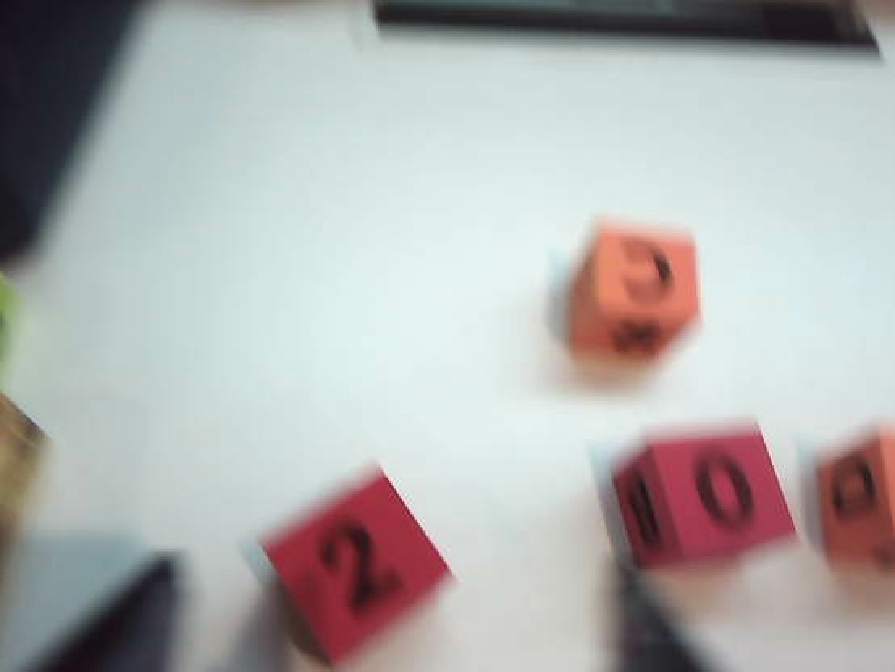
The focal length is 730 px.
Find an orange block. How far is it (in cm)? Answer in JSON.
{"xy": [634, 291], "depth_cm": 34.4}
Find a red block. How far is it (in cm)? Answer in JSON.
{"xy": [357, 562], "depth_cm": 26.4}
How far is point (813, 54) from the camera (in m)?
0.535
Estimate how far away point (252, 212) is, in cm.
40.0
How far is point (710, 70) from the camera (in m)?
0.512
